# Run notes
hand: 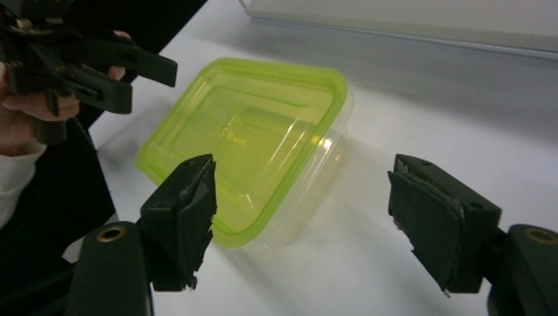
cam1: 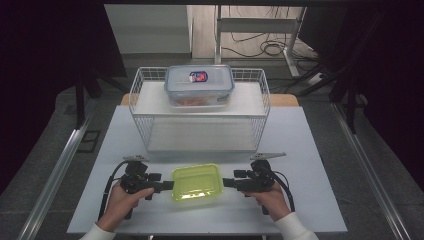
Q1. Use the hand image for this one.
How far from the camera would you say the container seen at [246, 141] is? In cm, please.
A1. Approximately 23.8cm

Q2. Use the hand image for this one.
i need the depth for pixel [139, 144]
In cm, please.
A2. Approximately 34.0cm

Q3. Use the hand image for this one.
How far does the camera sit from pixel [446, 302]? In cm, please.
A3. Approximately 12.4cm

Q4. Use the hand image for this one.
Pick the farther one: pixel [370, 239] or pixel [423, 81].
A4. Pixel [423, 81]

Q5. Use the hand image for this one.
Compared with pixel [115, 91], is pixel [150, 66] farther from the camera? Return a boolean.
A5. True

